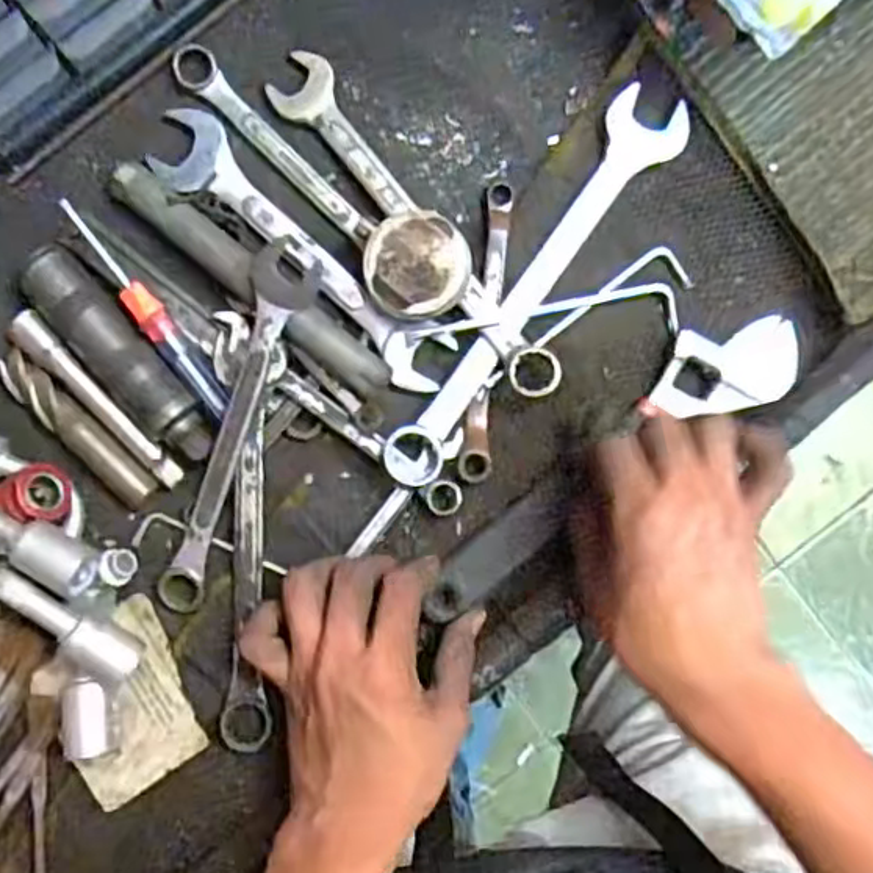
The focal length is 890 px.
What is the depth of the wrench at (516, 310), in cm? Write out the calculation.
Edge pixels: (680, 101), (423, 485)
True size across the line of sight ≈ 24.7 cm
Size in the image = √((680 - 423)² + (485 - 101)²) = 462 px
Depth = focal length · true size / size in the image = 890 · 24.7 / 462 = 47.6 cm
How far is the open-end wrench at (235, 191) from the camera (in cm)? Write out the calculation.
Edge pixels: (163, 113), (439, 389)
True size across the line of sight ≈ 21.0 cm
Size in the image = √((439 - 163)² + (389 - 113)²) = 390 px
Depth = focal length · true size / size in the image = 890 · 21.0 / 390 = 47.9 cm
